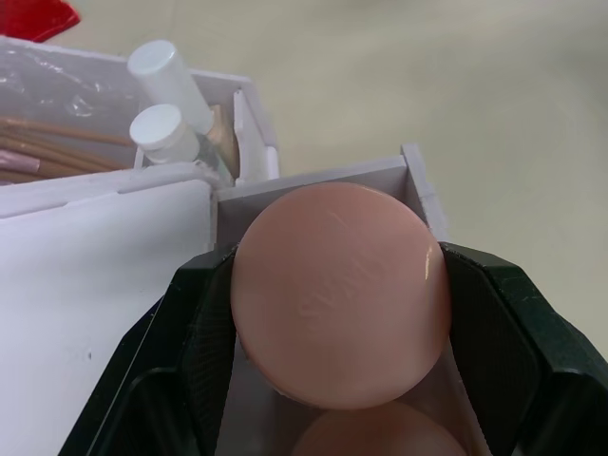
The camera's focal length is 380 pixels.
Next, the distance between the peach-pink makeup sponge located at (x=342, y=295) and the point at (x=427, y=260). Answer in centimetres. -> About 2.1cm.
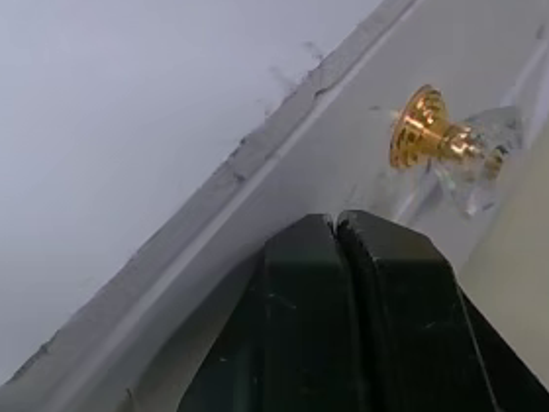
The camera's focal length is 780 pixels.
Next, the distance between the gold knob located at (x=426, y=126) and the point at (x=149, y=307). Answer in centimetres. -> About 5.4cm.
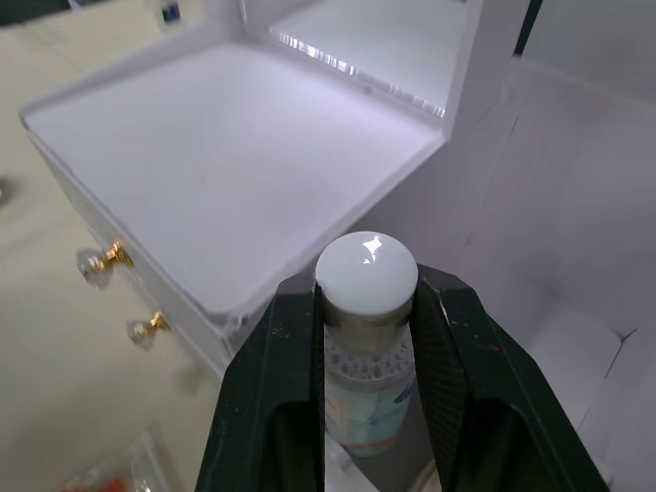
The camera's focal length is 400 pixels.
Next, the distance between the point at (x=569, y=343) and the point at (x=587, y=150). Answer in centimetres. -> About 11.9cm.
